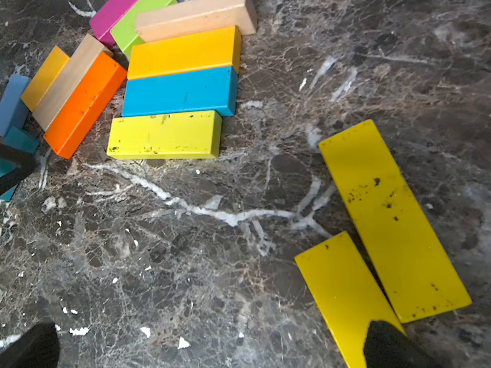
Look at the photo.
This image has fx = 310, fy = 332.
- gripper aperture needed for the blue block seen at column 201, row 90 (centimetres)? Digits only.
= 2.9
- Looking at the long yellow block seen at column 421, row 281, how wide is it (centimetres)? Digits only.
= 3.1
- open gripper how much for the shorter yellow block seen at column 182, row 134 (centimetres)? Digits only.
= 3.0
